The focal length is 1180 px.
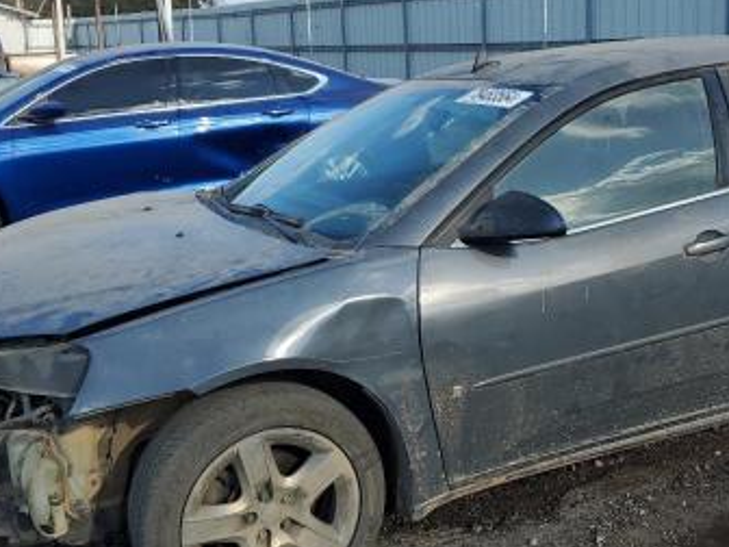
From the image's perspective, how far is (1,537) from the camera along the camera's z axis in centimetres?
338

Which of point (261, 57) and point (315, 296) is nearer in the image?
point (315, 296)

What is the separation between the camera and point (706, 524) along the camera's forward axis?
12.7 feet

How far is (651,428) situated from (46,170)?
5.63 metres

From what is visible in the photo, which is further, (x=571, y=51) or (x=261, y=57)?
(x=261, y=57)

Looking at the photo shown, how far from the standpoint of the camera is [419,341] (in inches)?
137

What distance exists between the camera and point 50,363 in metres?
3.31

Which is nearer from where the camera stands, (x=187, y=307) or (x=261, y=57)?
(x=187, y=307)

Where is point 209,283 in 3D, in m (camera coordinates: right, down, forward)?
(-0.44, 0.03, 3.44)

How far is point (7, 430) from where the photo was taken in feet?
11.0

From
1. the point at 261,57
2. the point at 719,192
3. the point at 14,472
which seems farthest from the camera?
the point at 261,57

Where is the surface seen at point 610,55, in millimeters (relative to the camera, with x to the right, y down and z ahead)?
(879, -779, 4186)

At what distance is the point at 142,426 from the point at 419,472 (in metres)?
0.82

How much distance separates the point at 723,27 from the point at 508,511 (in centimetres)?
1351

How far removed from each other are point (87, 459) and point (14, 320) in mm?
454

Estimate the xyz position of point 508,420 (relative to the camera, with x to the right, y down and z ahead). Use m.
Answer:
(0.45, 0.45, 3.63)

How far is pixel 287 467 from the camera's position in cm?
342

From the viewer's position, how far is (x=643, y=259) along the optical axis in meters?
3.75

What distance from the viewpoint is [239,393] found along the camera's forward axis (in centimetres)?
331

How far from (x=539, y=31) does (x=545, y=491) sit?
1688cm

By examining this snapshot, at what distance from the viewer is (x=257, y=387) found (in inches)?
131

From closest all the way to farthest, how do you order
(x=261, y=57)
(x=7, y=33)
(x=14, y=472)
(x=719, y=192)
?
(x=14, y=472)
(x=719, y=192)
(x=261, y=57)
(x=7, y=33)

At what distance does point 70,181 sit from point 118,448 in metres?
5.32
